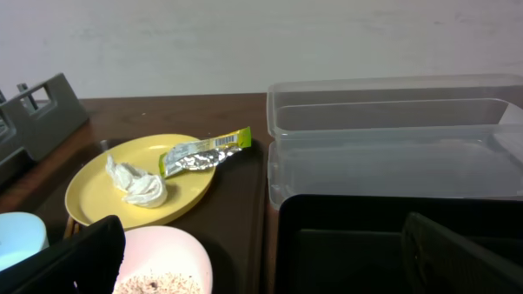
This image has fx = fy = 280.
(1) Which is closer to your fingertips, the plate located at (92, 197) or the snack wrapper located at (199, 155)?
Solution: The snack wrapper.
(2) Tell me the sideways offset of the white bowl located at (13, 230) relative to the end effector. In cm, please.
Solution: 24.1 centimeters left.
(3) The white bowl located at (13, 230): how far in front of the fingers, along the direction the hand points? In cm, please.
Solution: 13.9 centimeters.
